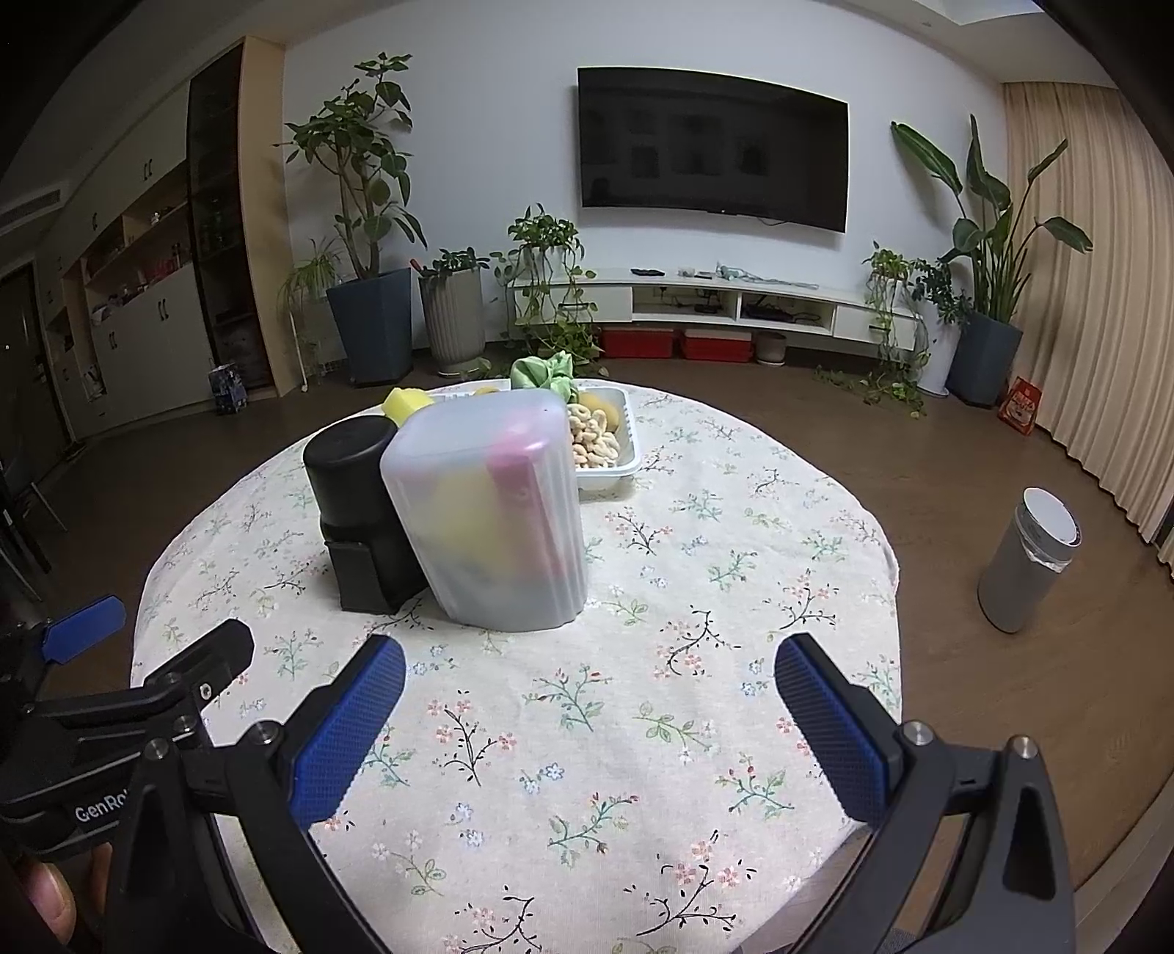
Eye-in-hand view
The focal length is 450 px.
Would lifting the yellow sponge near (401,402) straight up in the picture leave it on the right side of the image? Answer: No
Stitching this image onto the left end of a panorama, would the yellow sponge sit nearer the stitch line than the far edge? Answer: No
